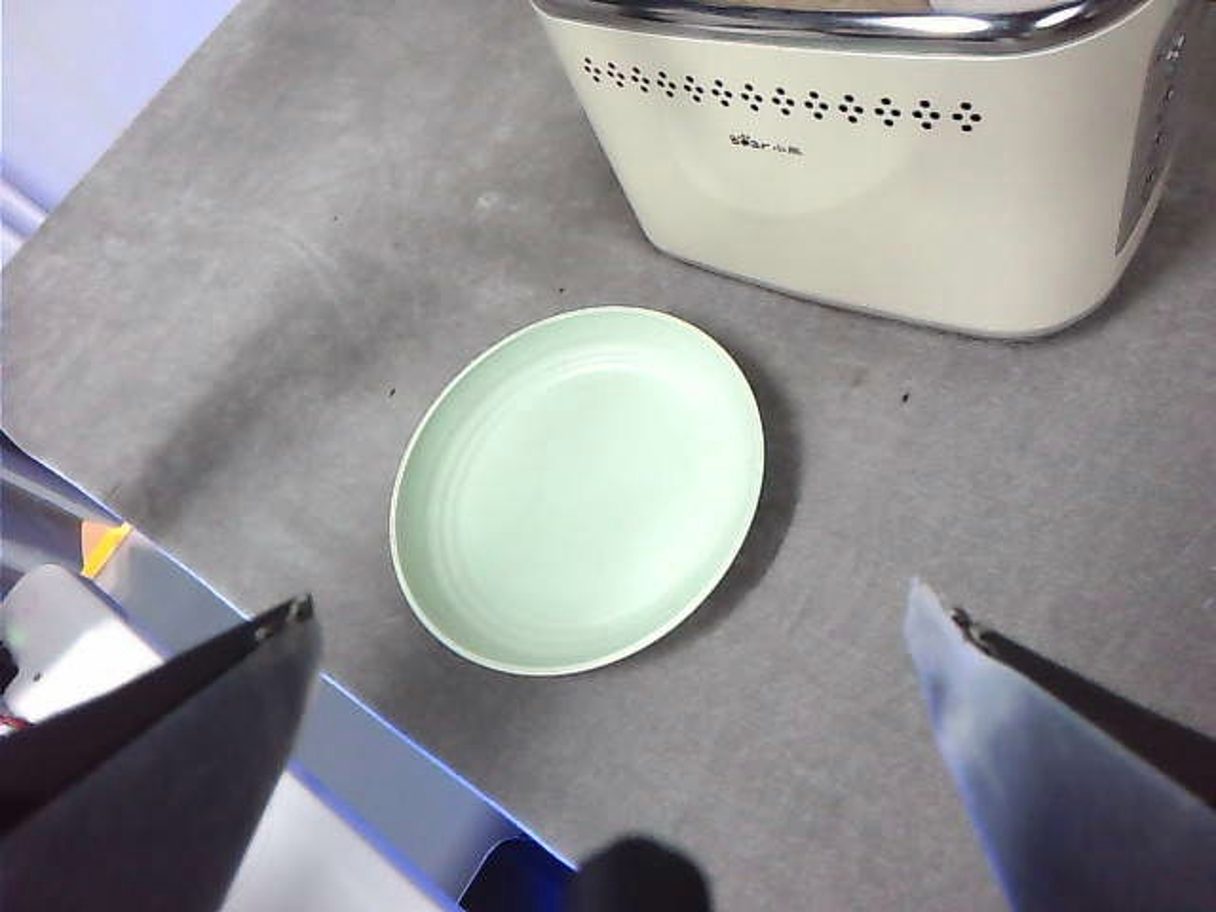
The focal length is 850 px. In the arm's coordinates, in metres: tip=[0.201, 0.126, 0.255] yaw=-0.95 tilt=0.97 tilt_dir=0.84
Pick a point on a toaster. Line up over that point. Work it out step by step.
Toaster: pixel (952, 162)
Going straight down, the gripper lands at: (811, 848)
Offset right in the picture ≈ 0.088 m
Offset up in the picture ≈ 0.202 m
Picture right, in the arm's axes = (cos(yaw), sin(yaw)) = (cos(-0.95), sin(-0.95)) = (0.582, -0.813)
Picture up, in the arm's axes = (-sin(yaw), cos(yaw)) = (0.813, 0.582)
Move = offset right × picture right + offset up × picture up = 0.088 × (0.582, -0.813) + 0.202 × (0.813, 0.582) = (0.215, 0.046) m
New position = tip + move = (0.201, 0.126) + (0.215, 0.046) = (0.416, 0.172) m
Distance to move = √(0.215² + 0.046²) = 0.220 m
Lined up to begin with (within 0.02 m)? 0.220 ≥ 0.02, so no
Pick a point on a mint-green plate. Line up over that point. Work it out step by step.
Mint-green plate: pixel (576, 493)
Going straight down, the gripper lands at: (811, 848)
Offset right in the picture ≈ -0.098 m
Offset up in the picture ≈ 0.169 m
Picture right, in the arm's axes = (cos(yaw), sin(yaw)) = (cos(-0.95), sin(-0.95)) = (0.582, -0.813)
Picture up, in the arm's axes = (-sin(yaw), cos(yaw)) = (0.813, 0.582)
Move = offset right × picture right + offset up × picture up = -0.098 × (0.582, -0.813) + 0.169 × (0.813, 0.582) = (0.080, 0.178) m
New position = tip + move = (0.201, 0.126) + (0.080, 0.178) = (0.281, 0.304) m
Distance to move = √(0.080² + 0.178²) = 0.195 m
Lined up to begin with (within 0.02 m)? 0.195 ≥ 0.02, so no
